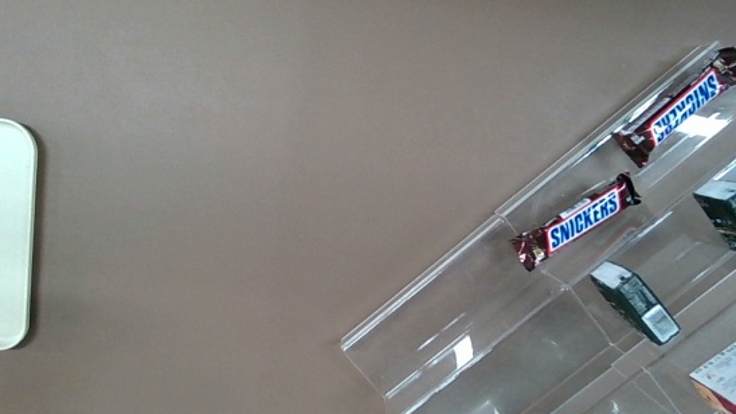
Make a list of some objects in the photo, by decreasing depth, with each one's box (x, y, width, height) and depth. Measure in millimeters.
- snickers chocolate bar: [512, 173, 129, 97]; 527 mm
- small black box: [590, 262, 90, 83]; 461 mm

